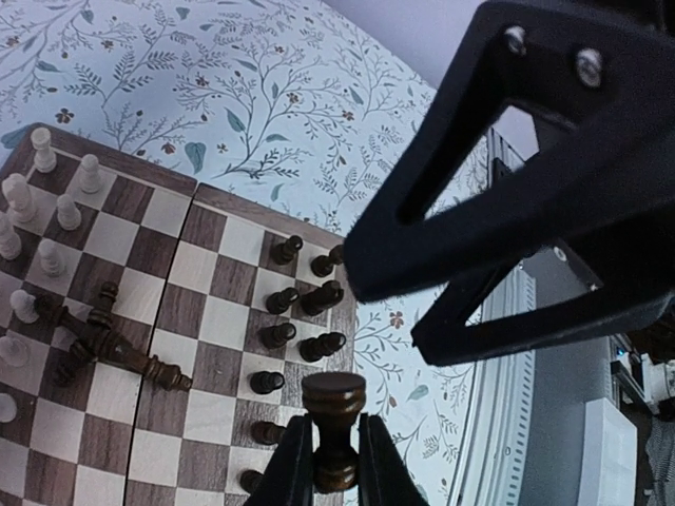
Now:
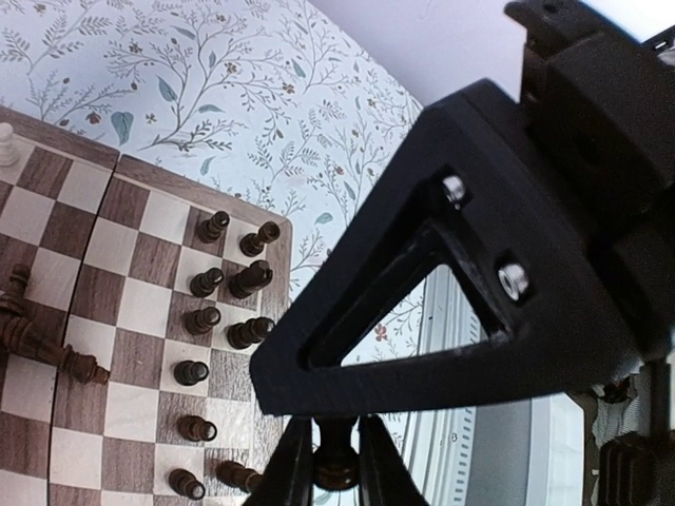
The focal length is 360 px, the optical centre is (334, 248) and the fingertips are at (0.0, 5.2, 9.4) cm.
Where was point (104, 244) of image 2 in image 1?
[187, 265]
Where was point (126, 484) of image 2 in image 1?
[200, 482]
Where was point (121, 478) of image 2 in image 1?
[196, 476]
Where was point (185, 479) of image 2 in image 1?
[256, 479]
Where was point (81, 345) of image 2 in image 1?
[166, 355]
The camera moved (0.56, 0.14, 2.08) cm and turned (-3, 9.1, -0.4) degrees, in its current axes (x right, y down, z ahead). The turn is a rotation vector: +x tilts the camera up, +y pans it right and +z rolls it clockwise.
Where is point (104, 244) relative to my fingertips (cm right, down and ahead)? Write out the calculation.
Same point in image 1: (187, 265)
Lens distortion: too large to triangulate
Depth ≈ 18.3 cm
Right of the camera ≈ -13.6 cm
Down from the camera ≈ -0.2 cm
Offset = (right, down, depth) − fingertips = (-13.6, -0.2, 18.3) − (0.0, 5.2, 9.4) = (-13.6, -5.4, 8.9) cm
Would closing now pinch that exact spot? no
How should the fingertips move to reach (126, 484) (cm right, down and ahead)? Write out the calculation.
Same point in image 1: (200, 482)
Lens distortion: too large to triangulate
Depth ≈ 14.0 cm
Right of the camera ≈ -11.1 cm
Down from the camera ≈ 12.5 cm
Offset = (right, down, depth) − fingertips = (-11.1, 12.5, 14.0) − (0.0, 5.2, 9.4) = (-11.1, 7.3, 4.6) cm
Would closing now pinch that exact spot? no
